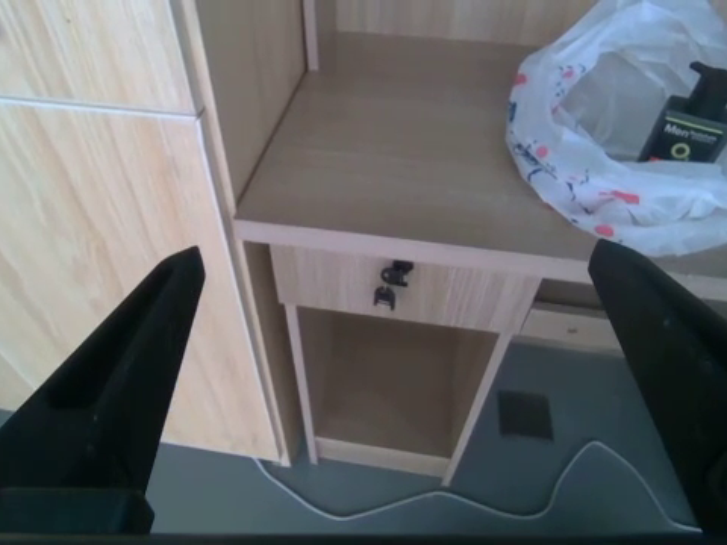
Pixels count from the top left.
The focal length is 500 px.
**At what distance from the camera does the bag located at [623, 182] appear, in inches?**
about 18.0 inches

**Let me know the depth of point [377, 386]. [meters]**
about 0.972 meters

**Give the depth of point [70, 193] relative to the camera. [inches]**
about 19.2 inches

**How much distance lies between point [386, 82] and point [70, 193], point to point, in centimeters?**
about 40.1 centimeters

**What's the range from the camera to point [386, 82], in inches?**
about 25.8 inches

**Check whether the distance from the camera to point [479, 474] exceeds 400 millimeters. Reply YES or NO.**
YES

